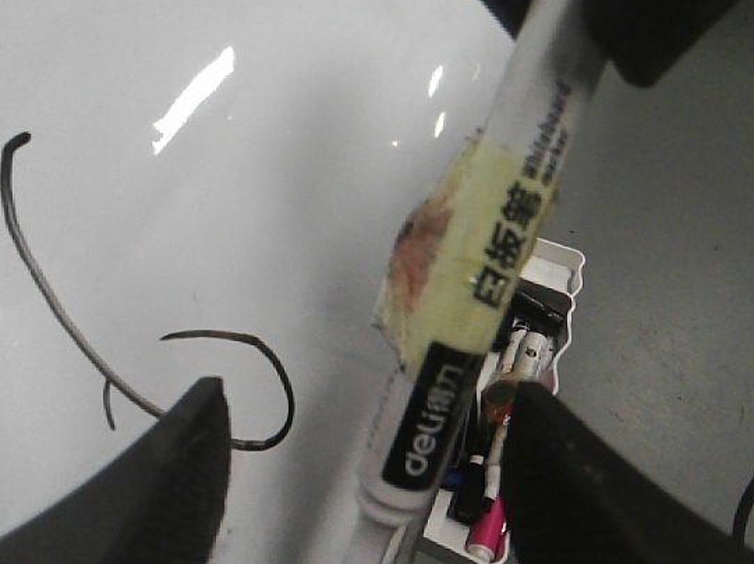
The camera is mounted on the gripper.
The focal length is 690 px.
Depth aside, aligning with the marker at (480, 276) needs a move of 0.7in to the right and 1.1in up.
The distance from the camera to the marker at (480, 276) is 4.2in.
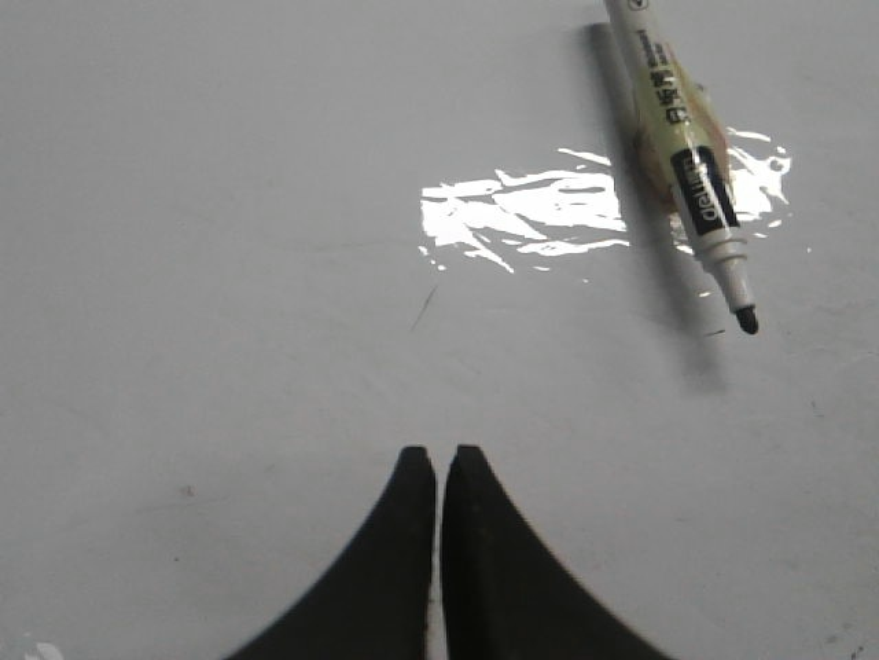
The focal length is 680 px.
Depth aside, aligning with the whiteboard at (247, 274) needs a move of 2.3in to the left and 0.2in up.
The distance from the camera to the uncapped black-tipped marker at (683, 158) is 8.2in.
